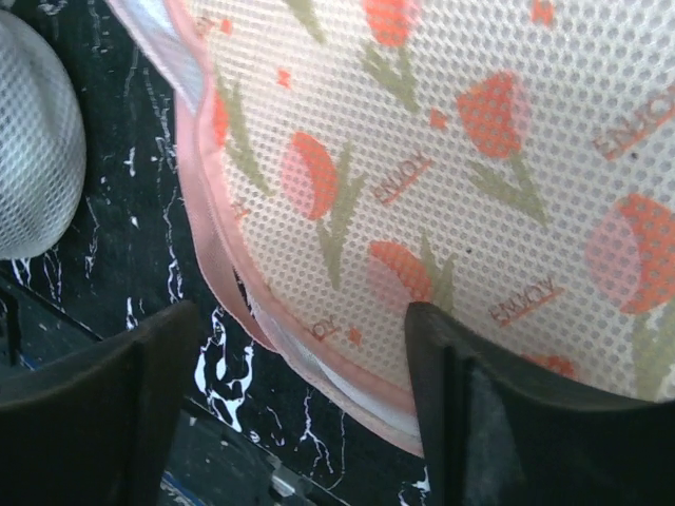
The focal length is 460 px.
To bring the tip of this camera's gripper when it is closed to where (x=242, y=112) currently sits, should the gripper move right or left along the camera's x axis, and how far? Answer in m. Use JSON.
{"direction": "left", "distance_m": 0.022}

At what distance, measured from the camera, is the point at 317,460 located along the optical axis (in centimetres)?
23.1

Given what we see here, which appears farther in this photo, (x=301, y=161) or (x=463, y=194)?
(x=301, y=161)

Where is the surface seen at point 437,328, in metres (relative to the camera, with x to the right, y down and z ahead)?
(0.025, 0.019, 0.114)

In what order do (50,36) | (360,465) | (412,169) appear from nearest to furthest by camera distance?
(412,169) < (360,465) < (50,36)

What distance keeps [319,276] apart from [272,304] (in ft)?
0.070

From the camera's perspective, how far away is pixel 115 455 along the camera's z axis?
3.17 inches

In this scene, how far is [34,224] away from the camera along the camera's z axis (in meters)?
0.264

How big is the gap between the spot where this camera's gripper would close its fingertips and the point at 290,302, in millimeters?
18

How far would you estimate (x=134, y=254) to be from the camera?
27.1 cm

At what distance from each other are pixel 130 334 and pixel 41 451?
46 millimetres

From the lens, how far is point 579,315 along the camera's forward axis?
0.122 metres

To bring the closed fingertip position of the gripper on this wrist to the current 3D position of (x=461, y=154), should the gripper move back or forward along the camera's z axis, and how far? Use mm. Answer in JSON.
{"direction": "back", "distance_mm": 19}

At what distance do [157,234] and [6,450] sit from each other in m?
0.216

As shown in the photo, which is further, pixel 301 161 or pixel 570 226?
pixel 301 161

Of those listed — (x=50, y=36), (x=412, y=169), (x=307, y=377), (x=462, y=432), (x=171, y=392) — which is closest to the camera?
(x=462, y=432)

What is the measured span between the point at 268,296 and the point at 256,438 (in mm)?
121

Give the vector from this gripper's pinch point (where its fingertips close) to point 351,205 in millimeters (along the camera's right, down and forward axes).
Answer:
(17, -34, 3)

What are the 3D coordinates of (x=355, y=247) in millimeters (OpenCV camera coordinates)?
(6, -2, 154)

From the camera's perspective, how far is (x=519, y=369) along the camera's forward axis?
0.290ft

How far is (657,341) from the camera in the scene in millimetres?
113

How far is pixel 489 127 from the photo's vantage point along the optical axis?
12.4cm

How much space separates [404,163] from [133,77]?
0.571 ft

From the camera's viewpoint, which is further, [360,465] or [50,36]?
[50,36]

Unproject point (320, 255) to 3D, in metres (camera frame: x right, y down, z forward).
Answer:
(-0.006, 0.001, 0.161)

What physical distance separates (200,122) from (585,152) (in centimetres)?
12.9

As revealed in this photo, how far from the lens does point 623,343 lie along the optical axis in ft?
0.384
